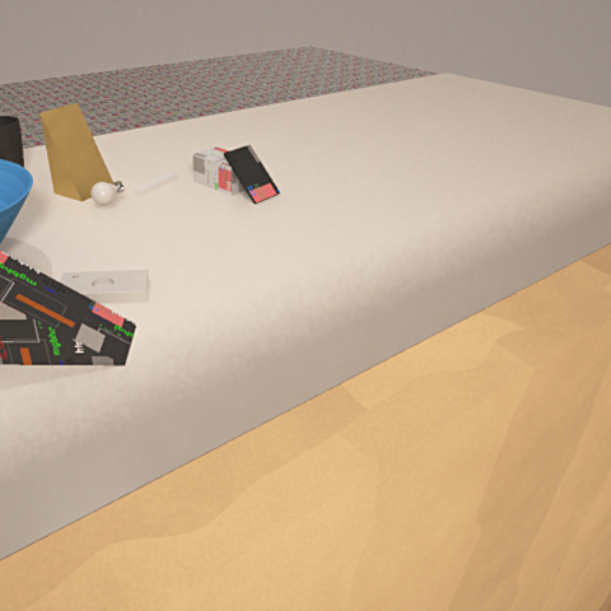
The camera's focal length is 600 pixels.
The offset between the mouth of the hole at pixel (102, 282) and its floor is 0.005 m.
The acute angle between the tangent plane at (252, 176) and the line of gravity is 47 deg.
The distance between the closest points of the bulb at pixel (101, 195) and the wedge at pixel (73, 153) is 0.018 m.
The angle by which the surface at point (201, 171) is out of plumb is 0 deg.
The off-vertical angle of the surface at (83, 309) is 56 deg.
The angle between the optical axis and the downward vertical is 58 deg.
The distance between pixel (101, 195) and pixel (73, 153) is 0.072 m.
